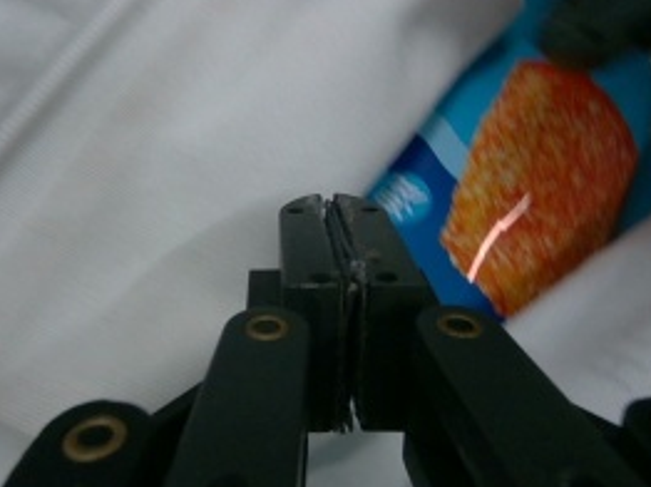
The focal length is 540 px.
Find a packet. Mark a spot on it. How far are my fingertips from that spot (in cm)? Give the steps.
Where the fingertips would meet: pixel (334, 232), depth ≈ 11.2 cm
Packet: pixel (528, 172), depth ≈ 15.1 cm
Ahead = object depth − fingertip depth = 15.1 − 11.2 = 3.9 cm
Right of the fingertips ≈ 5.8 cm
Down from the fingertips ≈ -1.4 cm
Total distance = √(ahead² + right² + down²) = √(3.9² + 5.8² + (-1.4)²) = 7.1 cm
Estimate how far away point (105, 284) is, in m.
0.10
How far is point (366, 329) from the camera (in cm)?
7.6
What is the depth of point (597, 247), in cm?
15.6
